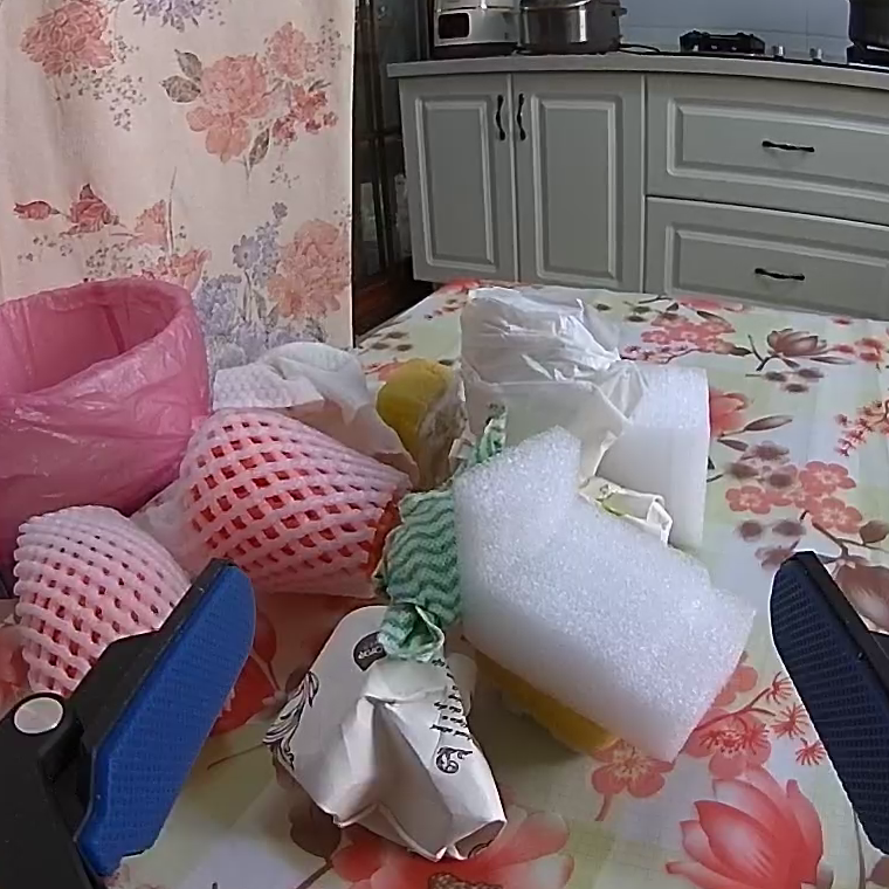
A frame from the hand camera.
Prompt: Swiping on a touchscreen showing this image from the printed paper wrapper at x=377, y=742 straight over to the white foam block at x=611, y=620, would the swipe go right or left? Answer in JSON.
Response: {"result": "right"}

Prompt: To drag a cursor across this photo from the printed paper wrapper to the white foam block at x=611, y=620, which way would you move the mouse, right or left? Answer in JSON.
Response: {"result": "right"}

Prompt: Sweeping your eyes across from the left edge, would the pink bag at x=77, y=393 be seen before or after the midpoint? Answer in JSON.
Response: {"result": "before"}

